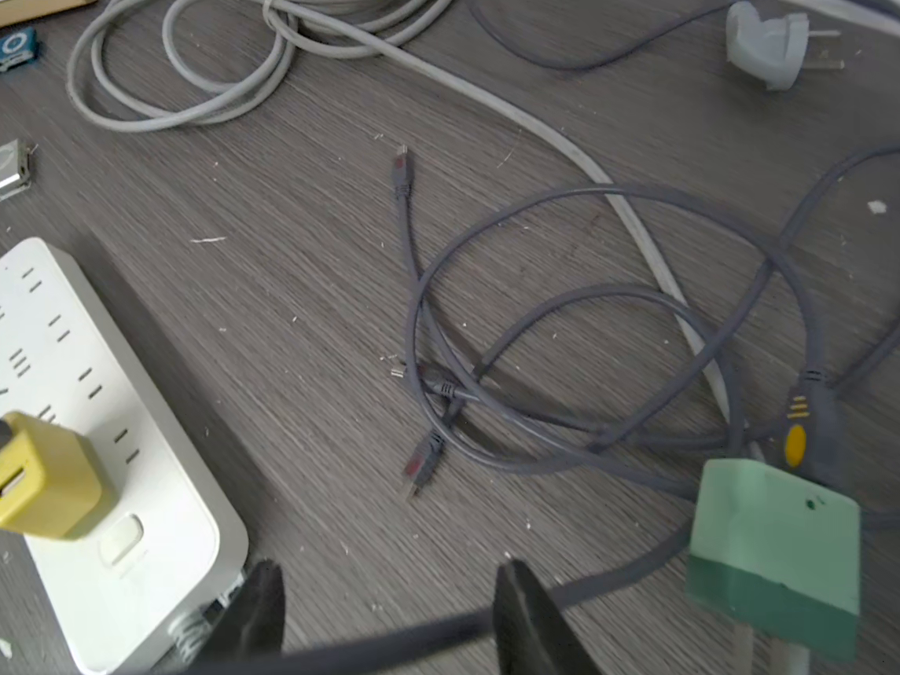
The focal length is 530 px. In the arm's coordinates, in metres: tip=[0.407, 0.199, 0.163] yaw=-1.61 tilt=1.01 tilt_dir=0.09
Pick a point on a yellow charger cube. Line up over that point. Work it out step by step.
Yellow charger cube: at (42, 489)
Going straight down, the gripper lands at: (470, 604)
Offset right in the image ≈ -0.155 m
Offset up in the image ≈ 0.033 m
Image right, in the arm's axes = (cos(yaw), sin(yaw)) = (cos(-1.61), sin(-1.61)) = (-0.039, -0.999)
Image up, in the arm's axes = (-sin(yaw), cos(yaw)) = (0.999, -0.039)
Move = offset right × image right + offset up × image up = -0.155 × (-0.039, -0.999) + 0.033 × (0.999, -0.039) = (0.039, 0.154) m
New position = tip + move = (0.407, 0.199) + (0.039, 0.154) = (0.446, 0.353) m
Distance to move = √(0.039² + 0.154²) = 0.159 m
Already lined up (within 0.02 m)? 0.159 ≥ 0.02, so no
